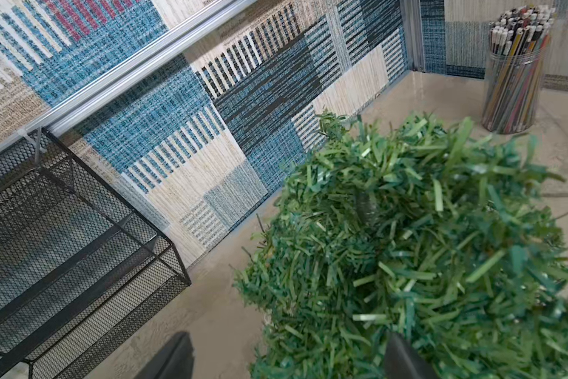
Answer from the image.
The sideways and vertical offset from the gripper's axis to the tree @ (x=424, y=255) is six centimetres right and one centimetre up.
